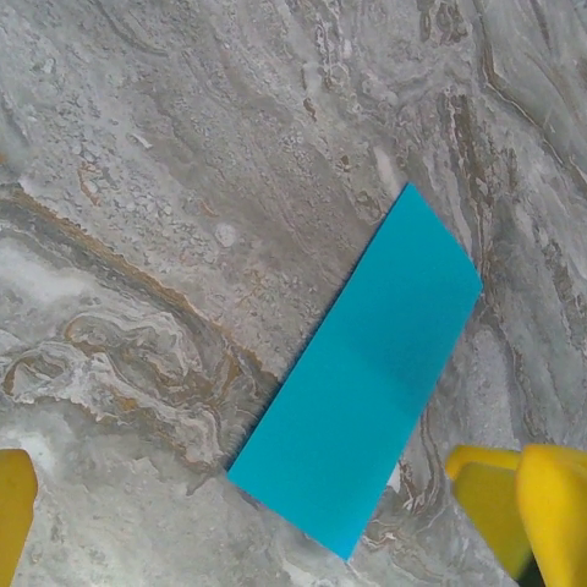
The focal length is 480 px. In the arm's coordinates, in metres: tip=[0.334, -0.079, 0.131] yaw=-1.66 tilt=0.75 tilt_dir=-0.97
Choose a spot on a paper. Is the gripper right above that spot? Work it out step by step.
Paper: at (362, 378)
Spot straight below the gripper: (98, 385)
Error right in the image ≈ 0.142 m
Error up in the image ≈ -0.011 m
Image right, in the arm's axes = (cos(yaw), sin(yaw)) = (cos(-1.66), sin(-1.66)) = (-0.089, -0.996)
Image up, in the arm's axes = (-sin(yaw), cos(yaw)) = (0.996, -0.089)
Move = error right · image right + error up · image up = 0.142 · (-0.089, -0.996) + (-0.011) · (0.996, -0.089) = (-0.024, -0.140) m
New position = tip + move = (0.334, -0.079) + (-0.024, -0.140) = (0.310, -0.219) m
Length of the move = √((-0.024)² + (-0.140)²) = 0.142 m
Lined up (within 0.02 m)? 0.142 ≥ 0.02, so no
